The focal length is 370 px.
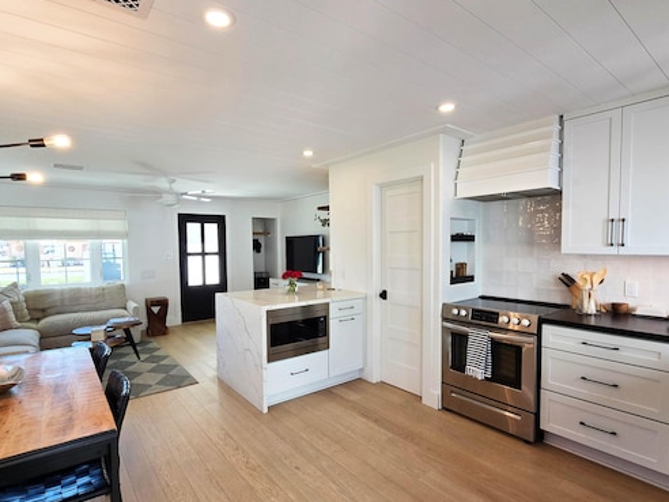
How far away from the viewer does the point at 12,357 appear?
2324mm

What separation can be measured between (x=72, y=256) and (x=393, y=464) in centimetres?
584

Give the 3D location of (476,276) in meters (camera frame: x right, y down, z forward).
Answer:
(1.35, 0.26, 3.59)

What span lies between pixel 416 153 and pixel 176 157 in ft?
8.13

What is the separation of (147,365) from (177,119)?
3106mm

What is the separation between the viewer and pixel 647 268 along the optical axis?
2.72 metres

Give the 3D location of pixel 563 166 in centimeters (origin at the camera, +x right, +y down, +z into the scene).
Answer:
(172, -63, 288)

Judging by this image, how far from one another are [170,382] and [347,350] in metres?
1.92

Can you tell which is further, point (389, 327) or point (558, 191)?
point (389, 327)

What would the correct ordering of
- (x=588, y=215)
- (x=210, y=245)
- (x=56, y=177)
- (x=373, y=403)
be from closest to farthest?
(x=588, y=215) → (x=373, y=403) → (x=56, y=177) → (x=210, y=245)

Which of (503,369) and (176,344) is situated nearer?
(503,369)

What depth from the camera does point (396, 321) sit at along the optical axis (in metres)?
3.67

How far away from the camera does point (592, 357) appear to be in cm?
244

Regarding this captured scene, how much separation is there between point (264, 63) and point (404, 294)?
7.79 feet

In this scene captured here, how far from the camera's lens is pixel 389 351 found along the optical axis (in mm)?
3736

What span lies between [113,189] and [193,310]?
2550mm

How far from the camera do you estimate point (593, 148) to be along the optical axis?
108 inches

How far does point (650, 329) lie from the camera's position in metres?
2.30

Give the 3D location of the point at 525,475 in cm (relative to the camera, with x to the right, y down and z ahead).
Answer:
(119, 141, 231)

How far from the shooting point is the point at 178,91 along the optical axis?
7.57 feet

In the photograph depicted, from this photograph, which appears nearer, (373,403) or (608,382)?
(608,382)

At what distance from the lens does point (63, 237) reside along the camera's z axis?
18.3 feet

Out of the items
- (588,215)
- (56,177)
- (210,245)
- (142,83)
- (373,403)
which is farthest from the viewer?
(210,245)
